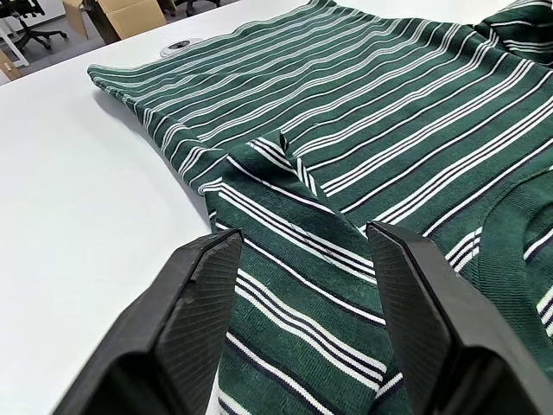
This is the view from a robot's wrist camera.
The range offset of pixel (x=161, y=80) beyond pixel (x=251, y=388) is 0.23 m.
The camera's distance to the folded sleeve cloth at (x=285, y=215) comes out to 0.17 m.
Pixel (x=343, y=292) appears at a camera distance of 0.14 m.
